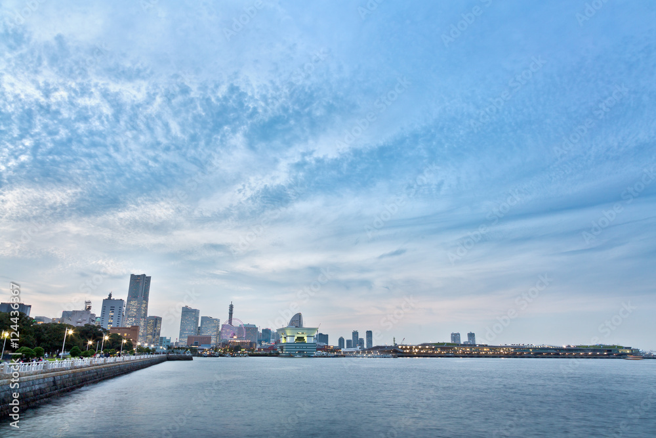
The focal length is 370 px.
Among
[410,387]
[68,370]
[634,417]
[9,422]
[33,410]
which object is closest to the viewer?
[9,422]

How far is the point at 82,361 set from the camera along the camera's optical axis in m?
60.2

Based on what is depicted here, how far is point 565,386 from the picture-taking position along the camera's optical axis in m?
77.1

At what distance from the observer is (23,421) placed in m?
30.4

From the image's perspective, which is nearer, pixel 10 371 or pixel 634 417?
pixel 10 371

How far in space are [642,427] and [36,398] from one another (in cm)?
6011

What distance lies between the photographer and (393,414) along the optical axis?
41719 millimetres

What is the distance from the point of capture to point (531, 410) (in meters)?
45.4

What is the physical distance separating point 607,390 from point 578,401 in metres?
23.1

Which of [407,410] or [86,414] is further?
[407,410]

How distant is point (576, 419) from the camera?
132 feet

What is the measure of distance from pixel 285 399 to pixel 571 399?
4279 centimetres

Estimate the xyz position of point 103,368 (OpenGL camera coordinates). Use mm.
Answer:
(-41278, -27438, -69062)

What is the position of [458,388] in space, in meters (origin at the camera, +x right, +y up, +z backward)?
(24.75, -32.00, -70.88)

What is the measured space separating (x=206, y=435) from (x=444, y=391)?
159 ft

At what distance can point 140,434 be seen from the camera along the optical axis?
29094 mm

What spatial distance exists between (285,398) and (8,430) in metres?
32.7

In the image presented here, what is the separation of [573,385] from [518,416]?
4923cm

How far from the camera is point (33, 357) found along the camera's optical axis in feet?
175

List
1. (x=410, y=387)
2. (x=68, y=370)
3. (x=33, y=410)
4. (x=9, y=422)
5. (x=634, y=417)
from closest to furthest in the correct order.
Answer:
(x=9, y=422) → (x=33, y=410) → (x=634, y=417) → (x=68, y=370) → (x=410, y=387)

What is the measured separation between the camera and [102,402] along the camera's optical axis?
43.2 metres

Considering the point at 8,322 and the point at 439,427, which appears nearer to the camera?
the point at 439,427

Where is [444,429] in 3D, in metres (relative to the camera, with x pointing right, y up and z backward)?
(10.70, -19.29, -34.44)
